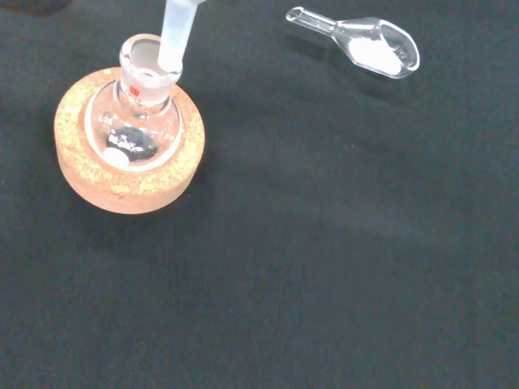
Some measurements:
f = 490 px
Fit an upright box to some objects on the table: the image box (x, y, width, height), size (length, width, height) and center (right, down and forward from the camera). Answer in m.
1. glass weighing funnel: [286, 6, 134, 73]; [0.107, 0.030, 0.022]; [0.072, -0.115, 0.373] m

